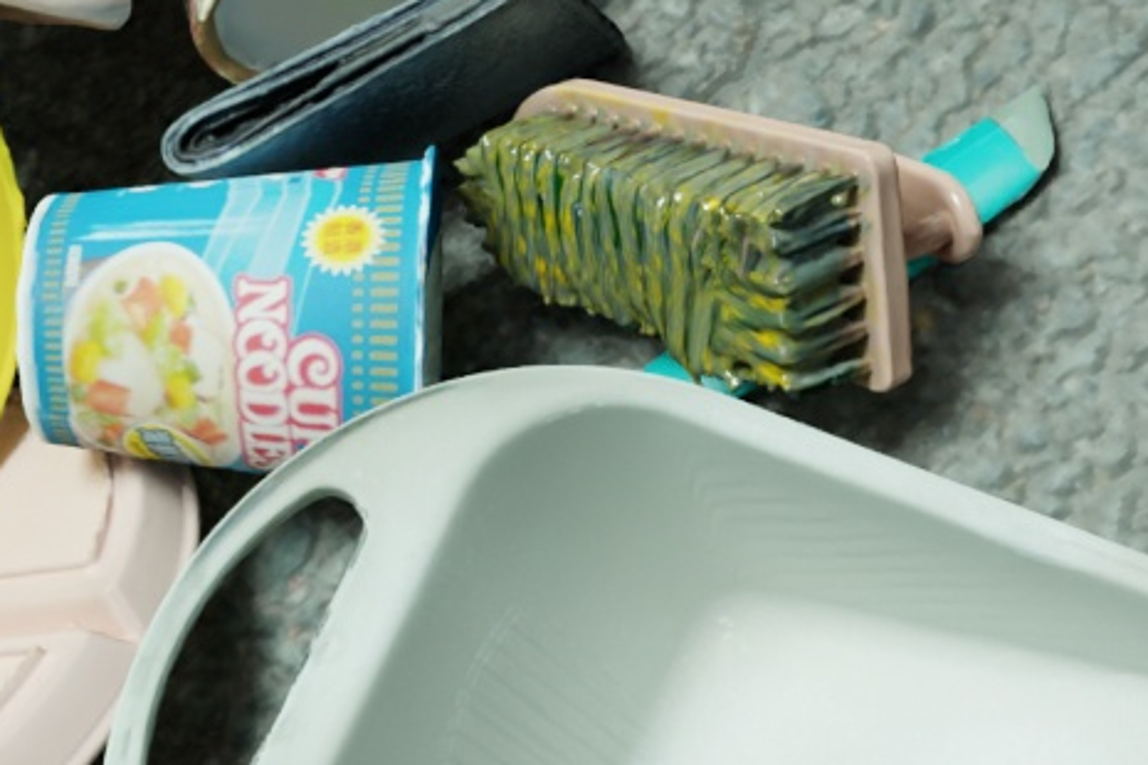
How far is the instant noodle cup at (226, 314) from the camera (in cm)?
62.2
